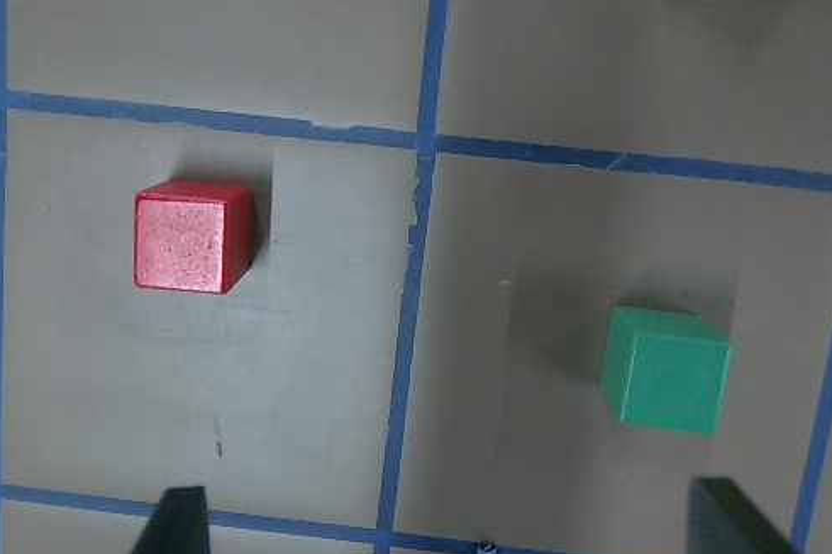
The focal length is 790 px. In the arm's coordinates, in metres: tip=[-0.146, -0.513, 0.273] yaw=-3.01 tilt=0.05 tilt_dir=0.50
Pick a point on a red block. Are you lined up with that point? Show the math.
Red block: pixel (194, 224)
Spot straight below the gripper: (429, 255)
Gap right in the image ≈ -0.117 m
Gap up in the image ≈ 0.027 m
Image right, in the arm's axes = (cos(yaw), sin(yaw)) = (cos(-3.01), sin(-3.01)) = (-0.991, -0.131)
Image up, in the arm's axes = (-sin(yaw), cos(yaw)) = (0.131, -0.991)
Move = gap right * image right + gap up * image up = -0.117 * (-0.991, -0.131) + 0.027 * (0.131, -0.991) = (0.119, -0.011) m
Target = tip + move = (-0.146, -0.513) + (0.119, -0.011) = (-0.027, -0.524) m
Length of the move = sqrt(0.119^2 + (-0.011)^2) = 0.120 m
Lined up (within 0.02 m)? 0.120 >= 0.02, so no
